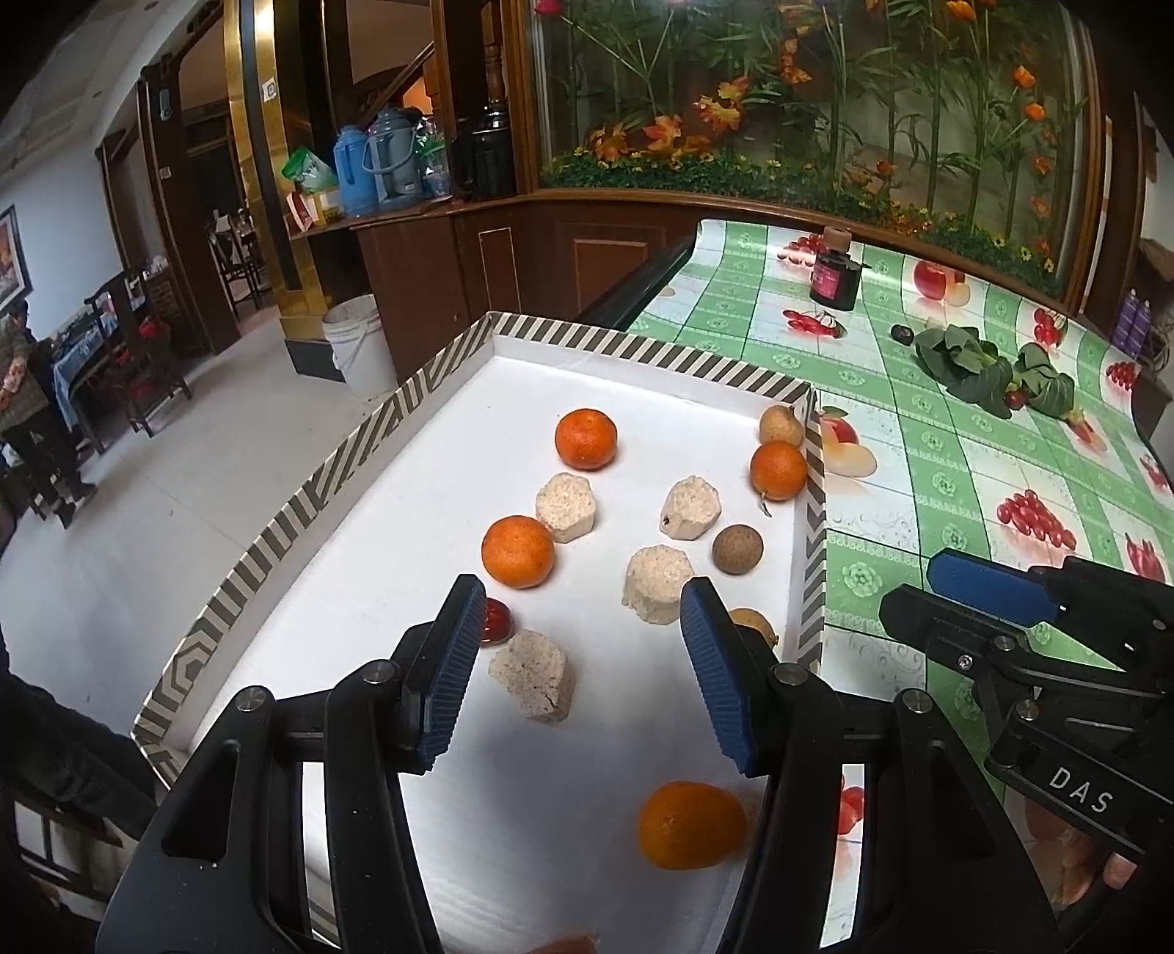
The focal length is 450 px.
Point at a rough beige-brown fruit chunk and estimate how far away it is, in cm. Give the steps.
Location: (658, 571)
Endpoints: (642, 619), (669, 548)
Span in pixels = √((669 − 642)² + (619 − 548)²) = 76 px
True span ≈ 3.1 cm
Depth = focal length × true span / span in pixels = 450 × 3.1 / 76 = 18.4 cm
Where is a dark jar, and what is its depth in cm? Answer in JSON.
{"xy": [833, 276], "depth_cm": 40.8}
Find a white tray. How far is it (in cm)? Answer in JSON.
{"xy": [523, 820], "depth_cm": 12.3}
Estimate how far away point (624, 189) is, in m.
1.095
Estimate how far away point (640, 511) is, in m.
0.223
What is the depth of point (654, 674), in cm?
16.4
